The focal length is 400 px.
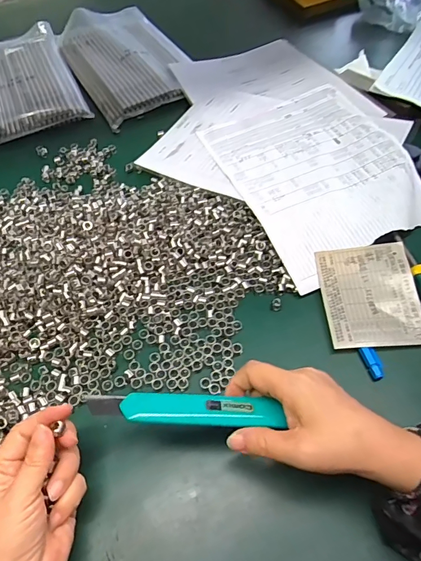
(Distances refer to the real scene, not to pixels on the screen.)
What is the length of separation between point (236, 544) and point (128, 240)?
1.010 feet

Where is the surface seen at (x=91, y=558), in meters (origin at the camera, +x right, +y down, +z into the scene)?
(-0.091, 0.212, 0.296)

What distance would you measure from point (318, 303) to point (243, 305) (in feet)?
0.249

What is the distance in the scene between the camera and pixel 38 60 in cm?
71.3

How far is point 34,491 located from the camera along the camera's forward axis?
264 mm

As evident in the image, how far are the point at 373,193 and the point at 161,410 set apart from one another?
1.134ft

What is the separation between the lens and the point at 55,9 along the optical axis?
895mm

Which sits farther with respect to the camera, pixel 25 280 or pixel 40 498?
pixel 25 280

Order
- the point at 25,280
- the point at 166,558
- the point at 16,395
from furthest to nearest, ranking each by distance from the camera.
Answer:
the point at 25,280 → the point at 16,395 → the point at 166,558

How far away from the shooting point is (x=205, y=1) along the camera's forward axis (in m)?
1.154

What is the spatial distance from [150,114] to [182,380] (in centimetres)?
44.1

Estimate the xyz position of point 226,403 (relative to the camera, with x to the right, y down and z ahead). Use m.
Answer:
(0.012, 0.093, 0.299)

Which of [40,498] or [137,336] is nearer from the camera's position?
[40,498]

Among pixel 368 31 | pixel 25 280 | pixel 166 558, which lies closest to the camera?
pixel 166 558

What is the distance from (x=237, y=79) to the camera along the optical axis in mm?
672

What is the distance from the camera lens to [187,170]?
1.729 feet

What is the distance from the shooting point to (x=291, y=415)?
279 millimetres

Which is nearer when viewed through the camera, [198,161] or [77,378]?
[77,378]

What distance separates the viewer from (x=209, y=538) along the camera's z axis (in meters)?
0.301

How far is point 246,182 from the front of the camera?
49.4cm

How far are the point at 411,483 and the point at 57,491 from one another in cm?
23.8

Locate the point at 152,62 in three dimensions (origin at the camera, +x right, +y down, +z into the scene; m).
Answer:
(-0.099, -0.366, 0.680)

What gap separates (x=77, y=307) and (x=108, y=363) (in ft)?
0.232
